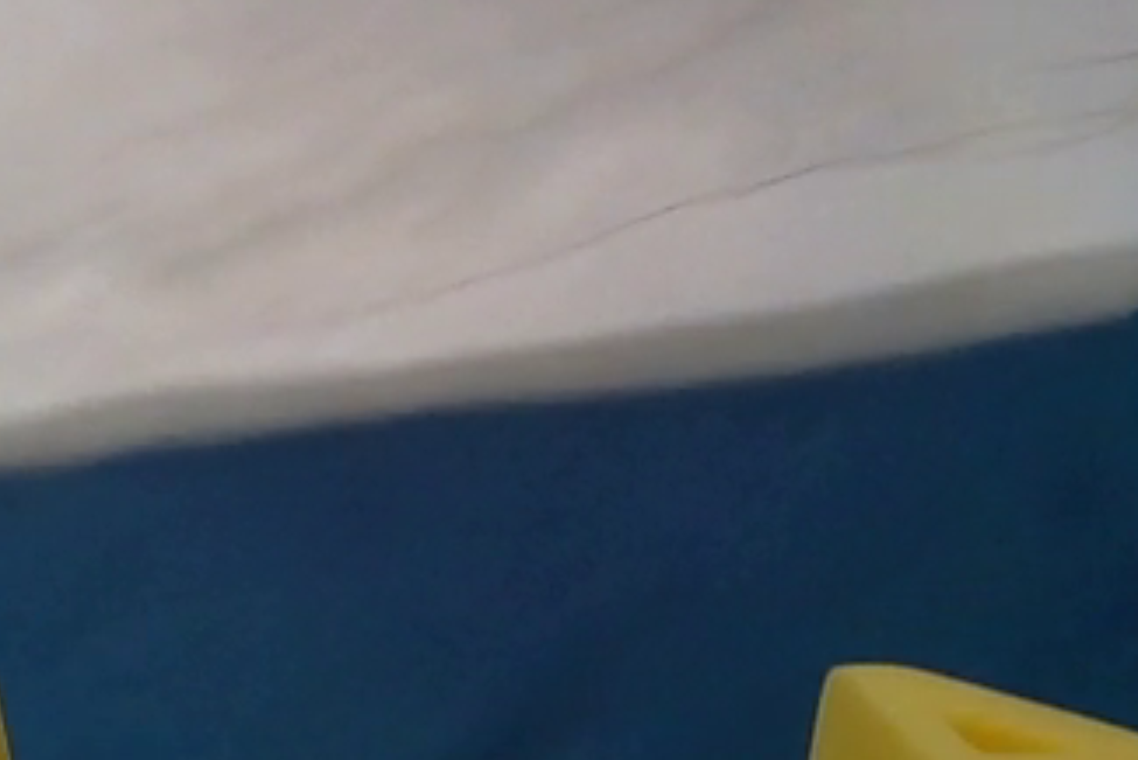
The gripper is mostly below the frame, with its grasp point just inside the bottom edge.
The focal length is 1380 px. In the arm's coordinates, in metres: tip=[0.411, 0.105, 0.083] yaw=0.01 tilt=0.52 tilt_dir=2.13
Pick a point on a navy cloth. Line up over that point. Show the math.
Navy cloth: pixel (411, 719)
Where the gripper would land: (576, 512)
Offset right in the image ≈ -0.020 m
Offset up in the image ≈ -0.026 m
Image right, in the arm's axes = (cos(yaw), sin(yaw)) = (cos(0.01), sin(0.01)) = (1.000, 0.010)
Image up, in the arm's axes = (-sin(yaw), cos(yaw)) = (-0.010, 1.000)
Move = offset right * image right + offset up * image up = -0.020 * (1.000, 0.010) + (-0.026) * (-0.010, 1.000) = (-0.020, -0.026) m
New position = tip + move = (0.411, 0.105) + (-0.020, -0.026) = (0.391, 0.079) m
Distance to move = sqrt((-0.020)^2 + (-0.026)^2) = 0.033 m
Already lined up (within 0.02 m)? 0.033 >= 0.02, so no
